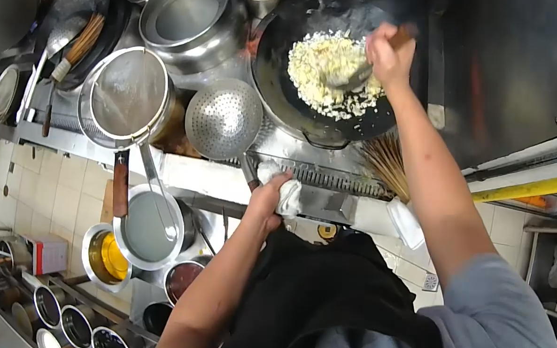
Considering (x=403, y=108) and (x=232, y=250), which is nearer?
(x=403, y=108)

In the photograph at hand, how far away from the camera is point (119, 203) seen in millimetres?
584

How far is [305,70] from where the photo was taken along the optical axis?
0.76 metres

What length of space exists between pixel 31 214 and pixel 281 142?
84.93 inches

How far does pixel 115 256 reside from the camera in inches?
38.39

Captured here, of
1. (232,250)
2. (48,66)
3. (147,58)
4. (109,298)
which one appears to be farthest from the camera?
(109,298)

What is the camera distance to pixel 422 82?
2.470 ft

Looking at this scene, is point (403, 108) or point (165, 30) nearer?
point (403, 108)

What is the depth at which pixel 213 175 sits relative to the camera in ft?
2.53

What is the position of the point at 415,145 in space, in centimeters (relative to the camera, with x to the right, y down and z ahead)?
(21.3, -4.5, 41.1)

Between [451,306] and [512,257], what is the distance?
1610 millimetres

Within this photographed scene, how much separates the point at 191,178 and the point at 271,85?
33.2cm

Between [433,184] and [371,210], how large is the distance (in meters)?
0.34

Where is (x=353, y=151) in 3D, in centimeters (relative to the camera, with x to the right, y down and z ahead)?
(21.6, -6.4, 81.5)

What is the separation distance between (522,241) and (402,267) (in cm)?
82.9

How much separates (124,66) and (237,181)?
44.5cm

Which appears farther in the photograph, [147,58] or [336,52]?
[336,52]

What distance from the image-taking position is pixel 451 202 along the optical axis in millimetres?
362

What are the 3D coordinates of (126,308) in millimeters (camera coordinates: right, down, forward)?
(-894, 781, 1386)

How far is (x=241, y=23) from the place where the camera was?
83.9cm

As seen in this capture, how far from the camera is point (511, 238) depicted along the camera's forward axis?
1.29 metres

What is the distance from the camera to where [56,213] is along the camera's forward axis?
1604 millimetres

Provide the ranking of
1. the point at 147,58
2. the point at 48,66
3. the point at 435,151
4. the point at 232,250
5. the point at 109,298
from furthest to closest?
the point at 109,298, the point at 48,66, the point at 147,58, the point at 232,250, the point at 435,151
